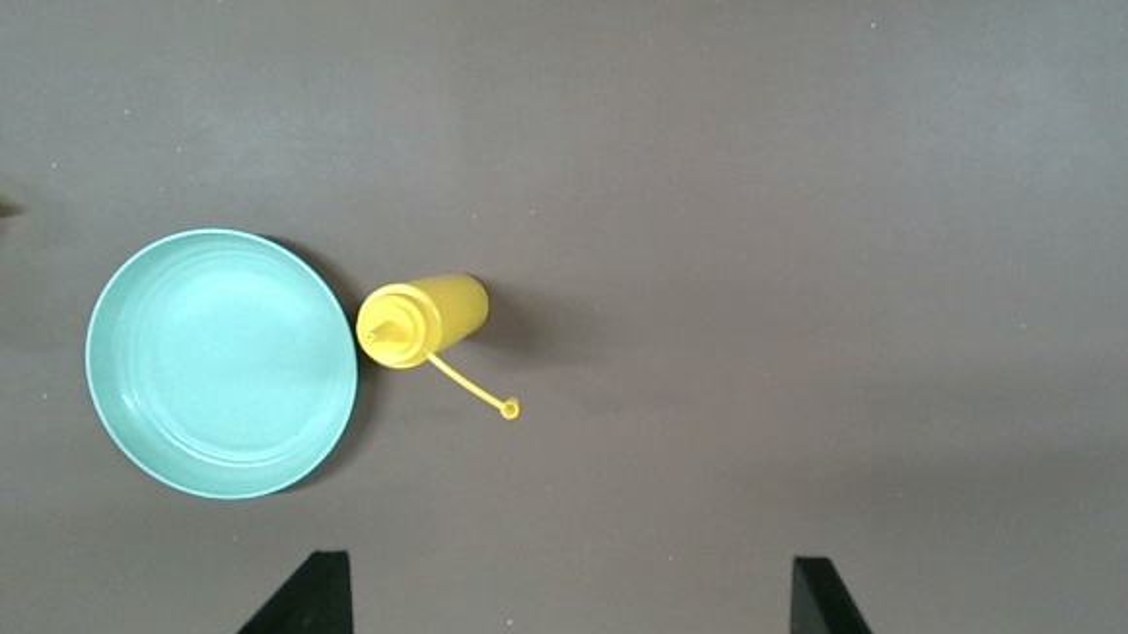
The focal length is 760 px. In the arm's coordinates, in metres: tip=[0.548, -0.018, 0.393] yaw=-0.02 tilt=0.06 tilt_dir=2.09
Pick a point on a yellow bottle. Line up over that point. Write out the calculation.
Yellow bottle: pixel (409, 323)
Going straight down, the gripper lands at: (623, 343)
Offset right in the picture ≈ -0.112 m
Offset up in the picture ≈ 0.031 m
Picture right, in the arm's axes = (cos(yaw), sin(yaw)) = (cos(-0.02), sin(-0.02)) = (1.000, -0.020)
Picture up, in the arm's axes = (-sin(yaw), cos(yaw)) = (0.020, 1.000)
Move = offset right * picture right + offset up * picture up = -0.112 * (1.000, -0.020) + 0.031 * (0.020, 1.000) = (-0.111, 0.033) m
New position = tip + move = (0.548, -0.018) + (-0.111, 0.033) = (0.437, 0.015) m
Length of the move = sqrt((-0.111)^2 + 0.033^2) = 0.116 m
Lined up to begin with (within 0.02 m)? 0.116 >= 0.02, so no
